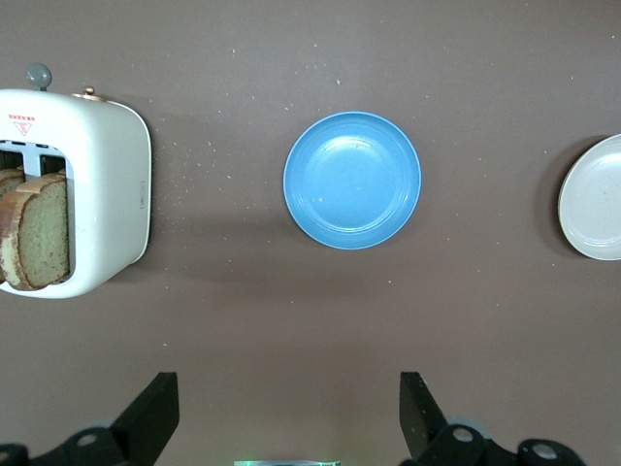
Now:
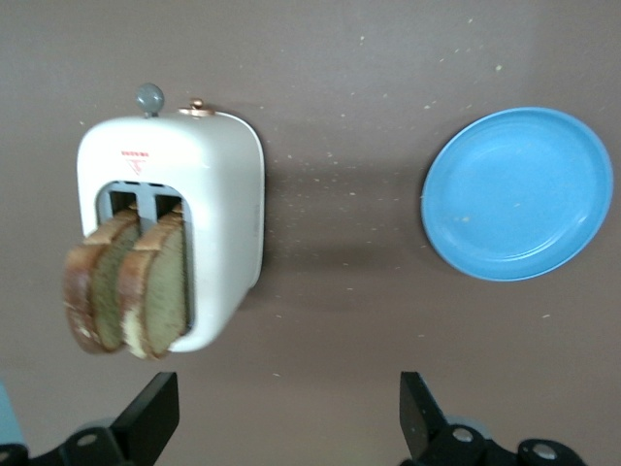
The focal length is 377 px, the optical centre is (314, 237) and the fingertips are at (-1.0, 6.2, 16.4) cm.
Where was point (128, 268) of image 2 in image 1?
[7, 202]
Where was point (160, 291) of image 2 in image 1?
[38, 230]
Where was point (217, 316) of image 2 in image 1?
[98, 266]
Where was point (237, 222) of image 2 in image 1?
[118, 187]
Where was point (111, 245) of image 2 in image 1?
out of view
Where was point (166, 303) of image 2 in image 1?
[44, 243]
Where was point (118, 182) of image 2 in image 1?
[5, 141]
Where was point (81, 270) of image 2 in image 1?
out of view
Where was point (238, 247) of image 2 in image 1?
[119, 209]
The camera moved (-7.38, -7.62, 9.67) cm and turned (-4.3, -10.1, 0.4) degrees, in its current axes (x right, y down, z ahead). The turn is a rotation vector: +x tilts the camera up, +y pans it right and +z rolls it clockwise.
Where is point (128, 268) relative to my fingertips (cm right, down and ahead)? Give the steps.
Same point in image 1: (7, 202)
Lens distortion: small
Corrected for the turn = (7, 202) rotated by (4.3, 10.1, -0.4) degrees = (102, 181)
Parallax in y = 181 − 268 = -87 px
Pixels from centre = 181 − 237 = -56 px
Depth = (focal length × move down − pixels from centre × move ahead) / parallax = (377 × (-7.62) − (-56) × 9.67) / (-87) = (-2872.74 − (-541.52)) / (-87) = -2331.22 / (-87) = 26.8 cm
Right of the camera = (x − centre x) × depth / focal length = (128 − 314) × 26.8 / 377 = -13.2 cm
Down from the camera = (y − centre y) × depth / focal length = (268 − 237) × 26.8 / 377 = 2.2 cm
Offset = (right, down, depth) − fingertips = (-13.2, 2.2, 26.8) − (-1.0, 6.2, 16.4) = (-12.2, -4.0, 10.4) cm
If I closed now, would that point be between the fingertips? no
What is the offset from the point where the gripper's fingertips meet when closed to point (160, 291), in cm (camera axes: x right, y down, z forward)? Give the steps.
Same point in image 1: (38, 230)
Lens distortion: small
Corrected for the turn = (38, 230) rotated by (4.3, 10.1, -0.4) degrees = (128, 205)
Parallax in y = 205 − 291 = -86 px
Pixels from centre = 205 − 237 = -32 px
Depth = (focal length × move down − pixels from centre × move ahead) / parallax = (377 × (-7.62) − (-32) × 9.67) / (-86) = (-2872.74 − (-309.44)) / (-86) = -2563.3 / (-86) = 29.8 cm
Right of the camera = (x − centre x) × depth / focal length = (160 − 314) × 29.8 / 377 = -12.2 cm
Down from the camera = (y − centre y) × depth / focal length = (291 − 237) × 29.8 / 377 = 4.3 cm
Offset = (right, down, depth) − fingertips = (-12.2, 4.3, 29.8) − (-1.0, 6.2, 16.4) = (-11.2, -1.9, 13.4) cm
If I closed now, would that point be between the fingertips? no
